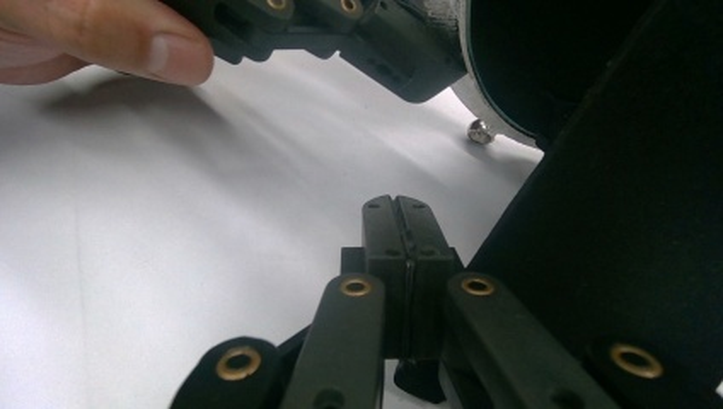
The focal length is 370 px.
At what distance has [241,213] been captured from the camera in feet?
0.454

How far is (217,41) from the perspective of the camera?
0.344 feet

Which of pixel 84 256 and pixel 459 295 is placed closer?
pixel 459 295

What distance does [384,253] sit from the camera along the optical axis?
0.253 feet

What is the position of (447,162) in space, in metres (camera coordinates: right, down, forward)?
(0.037, -0.018, 0.159)

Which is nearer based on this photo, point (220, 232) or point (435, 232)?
point (435, 232)

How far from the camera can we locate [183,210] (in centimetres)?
13.8

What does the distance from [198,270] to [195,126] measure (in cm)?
7.1

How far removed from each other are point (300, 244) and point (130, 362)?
2.40 inches

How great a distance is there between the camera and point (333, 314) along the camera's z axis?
61 mm

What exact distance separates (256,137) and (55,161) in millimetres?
79

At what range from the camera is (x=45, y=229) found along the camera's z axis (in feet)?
0.425

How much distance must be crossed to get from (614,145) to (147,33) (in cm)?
10.9

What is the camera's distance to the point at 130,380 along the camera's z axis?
104 mm

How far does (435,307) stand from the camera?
3.00 inches

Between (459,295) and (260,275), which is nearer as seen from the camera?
(459,295)

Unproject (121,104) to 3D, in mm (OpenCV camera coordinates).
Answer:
(-110, -46, 169)
